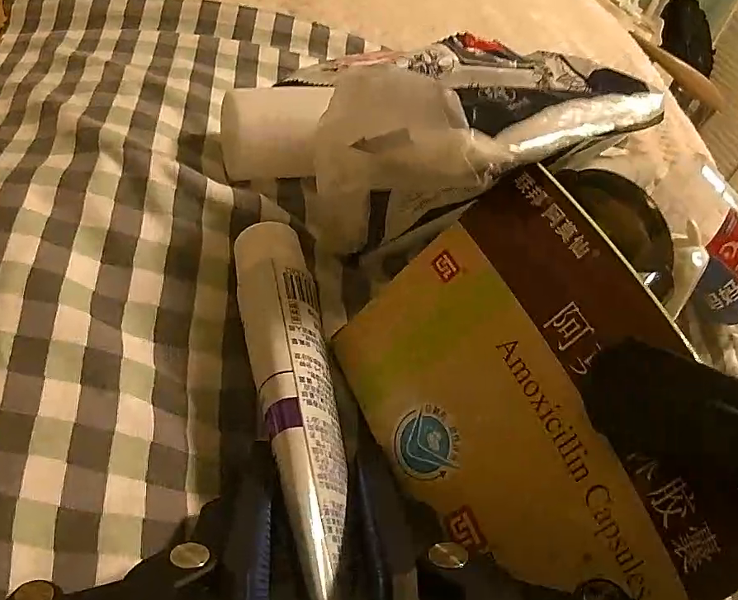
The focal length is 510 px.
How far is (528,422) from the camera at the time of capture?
0.09 meters

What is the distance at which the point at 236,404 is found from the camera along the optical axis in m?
0.11

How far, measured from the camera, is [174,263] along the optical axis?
124 mm

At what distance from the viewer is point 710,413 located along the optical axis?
6.8cm

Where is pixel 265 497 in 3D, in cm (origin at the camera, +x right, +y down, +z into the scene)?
(-1.9, 3.7, 8.9)

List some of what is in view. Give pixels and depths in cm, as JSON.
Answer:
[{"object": "checked cloth", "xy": [69, 279], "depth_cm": 10.8}, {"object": "white tube", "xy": [296, 361], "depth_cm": 10.9}]

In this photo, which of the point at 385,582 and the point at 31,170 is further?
the point at 31,170

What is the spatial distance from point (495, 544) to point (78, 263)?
11.6cm

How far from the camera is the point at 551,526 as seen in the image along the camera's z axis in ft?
0.28

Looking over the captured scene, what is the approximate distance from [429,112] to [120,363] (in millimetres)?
88

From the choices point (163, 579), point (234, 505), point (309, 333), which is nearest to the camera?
point (163, 579)

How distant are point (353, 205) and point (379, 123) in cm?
2.2

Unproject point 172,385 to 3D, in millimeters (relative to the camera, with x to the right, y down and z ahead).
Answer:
(-43, 19, 104)

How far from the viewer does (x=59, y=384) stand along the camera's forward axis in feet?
0.30

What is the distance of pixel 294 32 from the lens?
0.710 feet

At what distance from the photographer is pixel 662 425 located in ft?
0.24

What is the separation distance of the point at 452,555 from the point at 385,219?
79 millimetres

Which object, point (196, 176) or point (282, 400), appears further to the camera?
point (196, 176)
